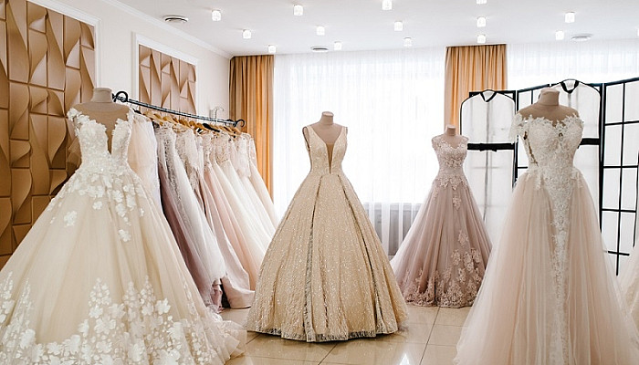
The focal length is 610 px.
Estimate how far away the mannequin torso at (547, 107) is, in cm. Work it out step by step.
Opposite edges: (517, 112), (578, 112)
Physical size ≈ 34.1 cm
Size in pixels = 578 − 517 = 61 px
Depth = focal length × physical size ÷ size in pixels = 610 × 34.1 ÷ 61 = 341.0 cm
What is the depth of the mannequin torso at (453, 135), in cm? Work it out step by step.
Opposite edges: (446, 125), (463, 143)
Physical size ≈ 22.4 cm
Size in pixels = √((463 − 446)² + (143 − 125)²) = 25 px
Depth = focal length × physical size ÷ size in pixels = 610 × 22.4 ÷ 25 = 546.6 cm
